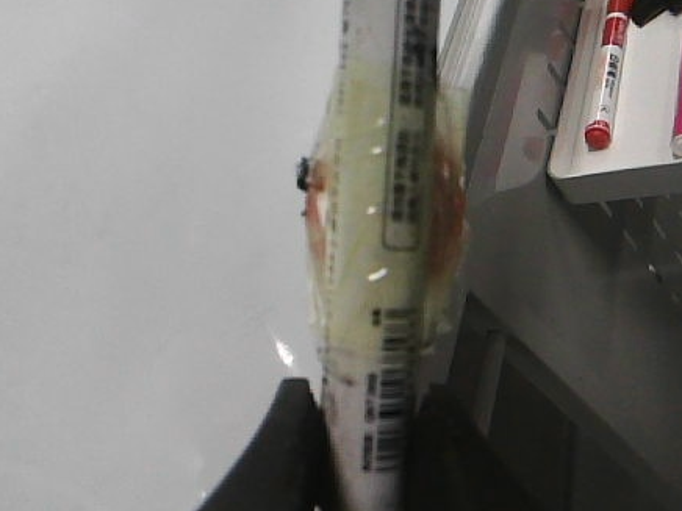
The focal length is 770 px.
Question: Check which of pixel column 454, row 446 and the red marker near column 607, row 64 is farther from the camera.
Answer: the red marker near column 607, row 64

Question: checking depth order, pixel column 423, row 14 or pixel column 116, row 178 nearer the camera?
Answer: pixel column 423, row 14

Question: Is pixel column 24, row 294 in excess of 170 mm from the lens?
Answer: yes

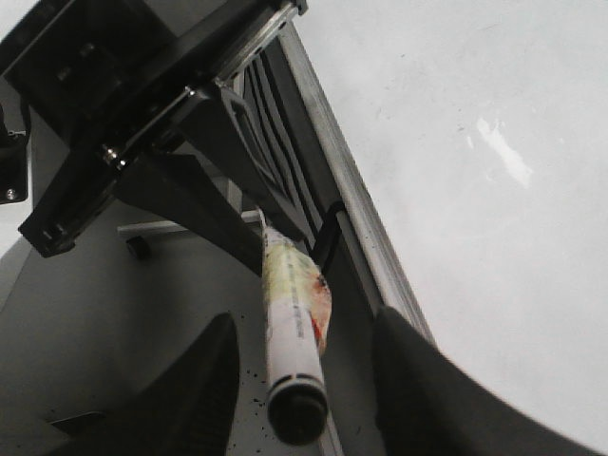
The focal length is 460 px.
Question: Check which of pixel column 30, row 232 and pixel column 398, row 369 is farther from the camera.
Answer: pixel column 30, row 232

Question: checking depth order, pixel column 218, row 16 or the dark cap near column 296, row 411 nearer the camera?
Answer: the dark cap near column 296, row 411

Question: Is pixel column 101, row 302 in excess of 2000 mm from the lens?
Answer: no

